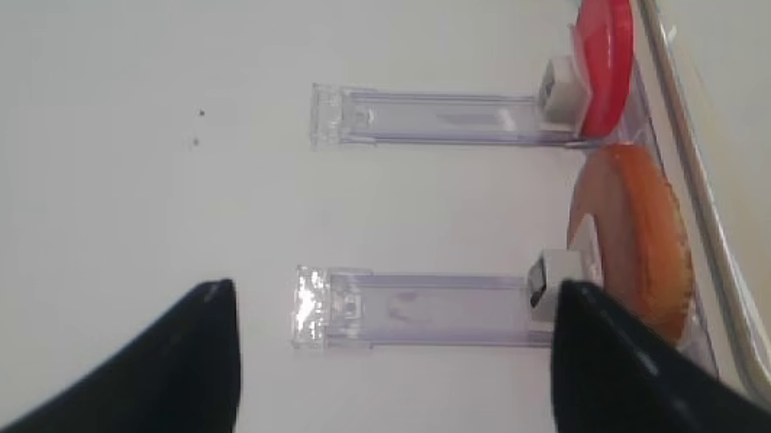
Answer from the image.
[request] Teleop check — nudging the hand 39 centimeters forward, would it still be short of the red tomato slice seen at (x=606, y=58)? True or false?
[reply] False
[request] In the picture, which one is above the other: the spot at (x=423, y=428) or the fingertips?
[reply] The fingertips
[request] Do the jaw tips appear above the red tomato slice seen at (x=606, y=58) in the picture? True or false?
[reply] False
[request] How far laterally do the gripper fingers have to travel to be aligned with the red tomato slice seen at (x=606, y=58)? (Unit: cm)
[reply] 9.5 to the right
